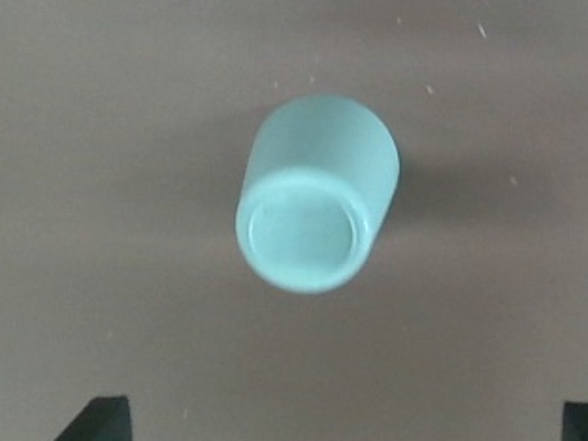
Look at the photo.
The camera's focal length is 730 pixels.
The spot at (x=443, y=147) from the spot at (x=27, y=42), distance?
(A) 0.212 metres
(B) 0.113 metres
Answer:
(A)
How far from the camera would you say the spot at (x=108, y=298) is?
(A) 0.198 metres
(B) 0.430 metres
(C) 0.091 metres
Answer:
(B)
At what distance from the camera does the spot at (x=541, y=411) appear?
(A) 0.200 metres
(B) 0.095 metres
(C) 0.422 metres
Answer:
(C)
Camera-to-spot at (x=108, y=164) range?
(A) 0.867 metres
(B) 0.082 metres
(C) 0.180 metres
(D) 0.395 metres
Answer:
(D)
